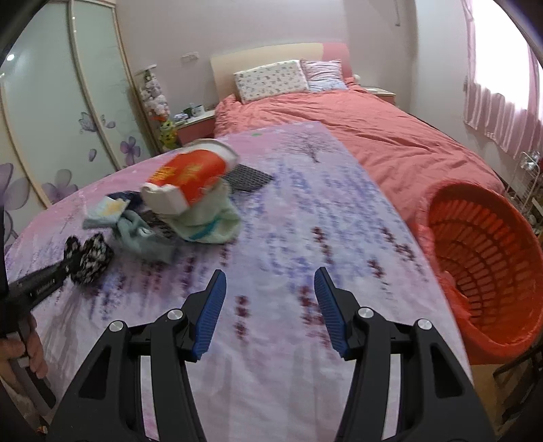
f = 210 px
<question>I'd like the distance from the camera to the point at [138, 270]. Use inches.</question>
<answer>7.9 inches</answer>
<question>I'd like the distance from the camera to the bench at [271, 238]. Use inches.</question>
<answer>8.1 inches</answer>
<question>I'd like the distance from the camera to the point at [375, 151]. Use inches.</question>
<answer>32.2 inches</answer>
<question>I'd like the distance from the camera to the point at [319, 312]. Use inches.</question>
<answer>5.7 inches</answer>
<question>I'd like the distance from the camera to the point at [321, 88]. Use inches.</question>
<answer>67.6 inches</answer>
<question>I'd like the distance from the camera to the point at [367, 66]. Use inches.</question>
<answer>72.5 inches</answer>
